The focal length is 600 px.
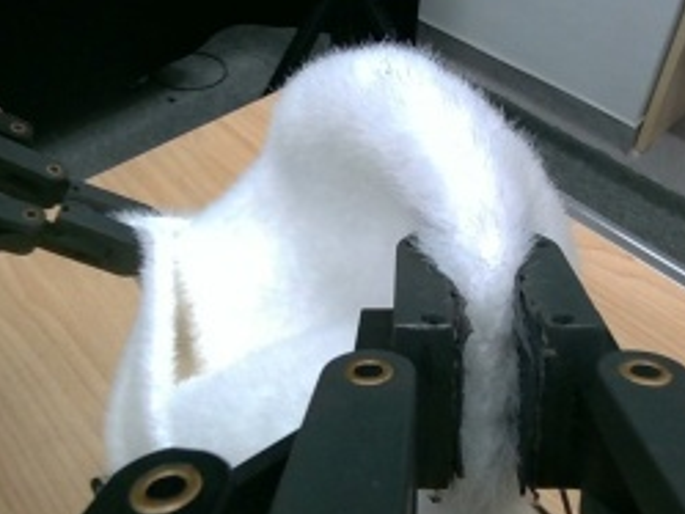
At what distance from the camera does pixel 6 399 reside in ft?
1.314

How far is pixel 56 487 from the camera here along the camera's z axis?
35.9cm

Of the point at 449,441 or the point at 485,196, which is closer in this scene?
the point at 449,441

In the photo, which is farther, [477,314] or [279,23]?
[279,23]

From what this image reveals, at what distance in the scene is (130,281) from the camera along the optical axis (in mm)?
456

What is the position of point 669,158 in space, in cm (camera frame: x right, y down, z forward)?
(82.0, -24.8, 139.5)

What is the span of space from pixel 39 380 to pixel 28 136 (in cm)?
21.4

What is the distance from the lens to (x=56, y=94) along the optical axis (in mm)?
1530

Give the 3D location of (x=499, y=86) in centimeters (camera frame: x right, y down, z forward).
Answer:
(44.5, -48.3, 163.4)

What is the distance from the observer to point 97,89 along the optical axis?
159.1 cm

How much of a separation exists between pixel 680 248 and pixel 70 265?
1189 mm

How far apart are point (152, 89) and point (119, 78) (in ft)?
0.434

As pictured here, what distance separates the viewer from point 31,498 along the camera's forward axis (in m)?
0.357

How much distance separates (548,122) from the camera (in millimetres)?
1517

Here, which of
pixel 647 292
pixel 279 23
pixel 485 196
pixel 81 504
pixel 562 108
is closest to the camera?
pixel 485 196

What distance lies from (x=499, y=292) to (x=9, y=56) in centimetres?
158.1

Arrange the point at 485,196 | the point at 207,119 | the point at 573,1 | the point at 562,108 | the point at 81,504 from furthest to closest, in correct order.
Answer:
the point at 207,119 → the point at 562,108 → the point at 573,1 → the point at 81,504 → the point at 485,196

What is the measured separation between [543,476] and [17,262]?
0.479 meters

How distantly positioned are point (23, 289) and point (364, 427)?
0.459m

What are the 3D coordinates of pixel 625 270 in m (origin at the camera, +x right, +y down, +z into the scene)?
(0.216, 0.011, 0.433)

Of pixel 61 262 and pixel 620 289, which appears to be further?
pixel 61 262

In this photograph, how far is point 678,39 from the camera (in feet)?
3.883

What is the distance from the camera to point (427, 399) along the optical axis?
0.267 ft
